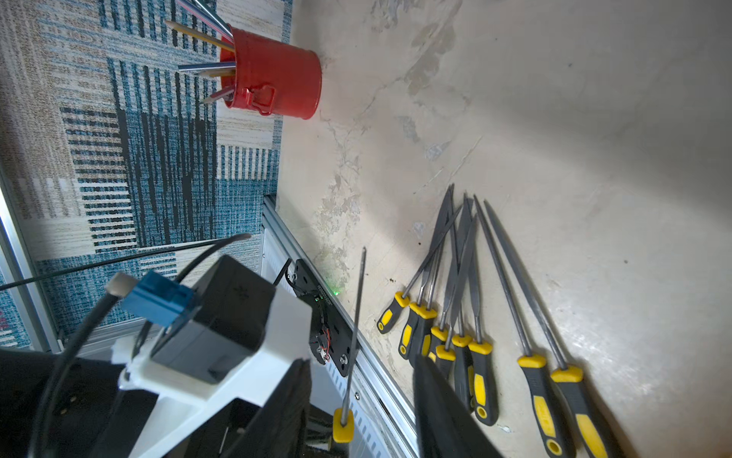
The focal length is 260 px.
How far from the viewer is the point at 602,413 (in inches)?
6.31

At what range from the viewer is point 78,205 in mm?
442

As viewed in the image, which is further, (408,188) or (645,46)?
(408,188)

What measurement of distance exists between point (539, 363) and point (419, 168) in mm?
174

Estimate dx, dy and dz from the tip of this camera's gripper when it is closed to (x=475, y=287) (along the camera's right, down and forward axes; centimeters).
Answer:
(9.5, -0.3, 12.2)

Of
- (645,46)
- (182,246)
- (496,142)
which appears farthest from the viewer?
(182,246)

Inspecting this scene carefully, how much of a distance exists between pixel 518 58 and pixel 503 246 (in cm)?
12.4

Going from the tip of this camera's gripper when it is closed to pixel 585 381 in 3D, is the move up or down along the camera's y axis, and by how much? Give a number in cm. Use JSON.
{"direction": "down", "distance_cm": 4.2}

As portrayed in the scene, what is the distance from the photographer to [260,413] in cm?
6.8

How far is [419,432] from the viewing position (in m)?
0.087

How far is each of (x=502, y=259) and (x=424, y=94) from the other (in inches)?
6.06

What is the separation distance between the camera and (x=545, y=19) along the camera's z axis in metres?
0.163

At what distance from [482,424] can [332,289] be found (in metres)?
0.254

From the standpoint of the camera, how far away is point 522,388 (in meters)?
0.197

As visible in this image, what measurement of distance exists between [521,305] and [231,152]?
0.565m

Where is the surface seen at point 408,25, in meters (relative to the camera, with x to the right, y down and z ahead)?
(0.045, -0.181, 0.248)

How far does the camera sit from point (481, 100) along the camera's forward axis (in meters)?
0.200

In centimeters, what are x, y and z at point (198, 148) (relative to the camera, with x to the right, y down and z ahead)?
(-32.2, -14.4, 50.5)

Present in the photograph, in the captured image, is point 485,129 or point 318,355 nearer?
point 485,129

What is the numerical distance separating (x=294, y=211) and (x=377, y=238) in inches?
9.58

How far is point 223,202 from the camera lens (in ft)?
1.914

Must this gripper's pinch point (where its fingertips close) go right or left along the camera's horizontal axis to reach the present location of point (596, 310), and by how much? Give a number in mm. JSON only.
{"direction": "right", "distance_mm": 144}

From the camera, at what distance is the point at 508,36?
18.1 cm

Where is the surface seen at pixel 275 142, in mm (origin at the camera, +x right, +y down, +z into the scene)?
(-196, -178, 583)

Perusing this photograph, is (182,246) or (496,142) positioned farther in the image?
(182,246)

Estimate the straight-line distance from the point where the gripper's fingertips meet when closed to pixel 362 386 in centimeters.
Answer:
31.4

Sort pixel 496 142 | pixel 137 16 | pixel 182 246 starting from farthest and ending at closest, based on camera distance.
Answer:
pixel 182 246 → pixel 137 16 → pixel 496 142
